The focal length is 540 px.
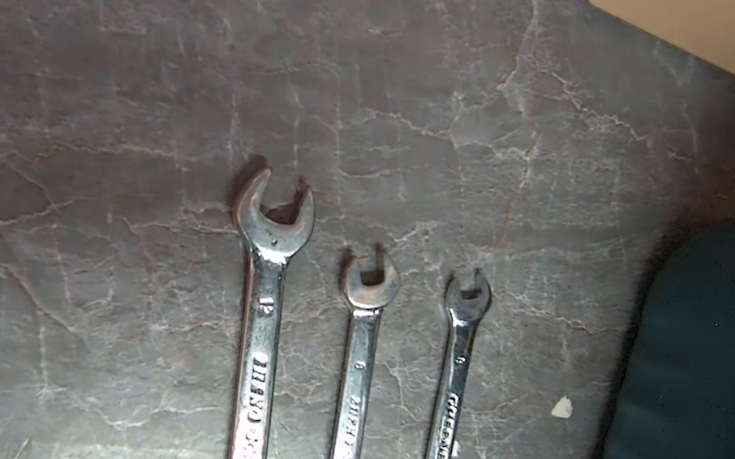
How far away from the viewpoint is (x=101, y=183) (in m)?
0.155

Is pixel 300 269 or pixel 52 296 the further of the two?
pixel 300 269

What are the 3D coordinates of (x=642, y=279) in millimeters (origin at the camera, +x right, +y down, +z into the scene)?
(102, 20, 241)

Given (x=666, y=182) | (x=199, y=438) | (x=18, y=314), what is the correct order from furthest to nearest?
(x=666, y=182), (x=199, y=438), (x=18, y=314)

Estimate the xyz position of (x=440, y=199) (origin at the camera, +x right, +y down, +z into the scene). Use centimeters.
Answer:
(2.3, -0.9, 20.4)

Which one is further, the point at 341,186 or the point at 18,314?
the point at 341,186

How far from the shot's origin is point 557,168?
0.730ft

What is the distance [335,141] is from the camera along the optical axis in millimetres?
186

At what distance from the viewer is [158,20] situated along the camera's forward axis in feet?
0.527

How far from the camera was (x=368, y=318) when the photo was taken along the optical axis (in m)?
0.191

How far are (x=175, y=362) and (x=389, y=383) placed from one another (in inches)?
3.03

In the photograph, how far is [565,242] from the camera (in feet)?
0.740

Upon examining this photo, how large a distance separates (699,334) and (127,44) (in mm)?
198

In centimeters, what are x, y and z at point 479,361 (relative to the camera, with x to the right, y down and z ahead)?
(3.9, 4.6, 21.4)

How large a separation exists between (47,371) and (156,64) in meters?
0.096

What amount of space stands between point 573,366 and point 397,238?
0.291 ft

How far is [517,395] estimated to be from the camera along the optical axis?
0.221 meters

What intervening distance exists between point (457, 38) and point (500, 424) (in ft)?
0.434

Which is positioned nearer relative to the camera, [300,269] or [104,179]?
[104,179]

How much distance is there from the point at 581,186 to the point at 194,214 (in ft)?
0.471

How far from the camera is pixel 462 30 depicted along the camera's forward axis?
0.203 m

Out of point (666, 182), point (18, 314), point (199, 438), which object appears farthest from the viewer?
point (666, 182)

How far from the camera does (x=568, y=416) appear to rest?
0.231 metres
